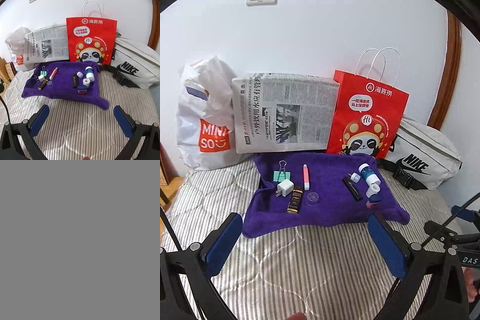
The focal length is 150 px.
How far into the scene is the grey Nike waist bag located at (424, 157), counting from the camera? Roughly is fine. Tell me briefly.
Maybe 435 mm.
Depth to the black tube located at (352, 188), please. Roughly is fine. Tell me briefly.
It's about 382 mm away.
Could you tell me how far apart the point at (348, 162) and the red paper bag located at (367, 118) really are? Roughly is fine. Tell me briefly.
My estimate is 145 mm.
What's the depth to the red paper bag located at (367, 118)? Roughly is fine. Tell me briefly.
The depth is 419 mm.
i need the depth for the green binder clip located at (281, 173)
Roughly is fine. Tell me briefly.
It's roughly 369 mm from the lens.
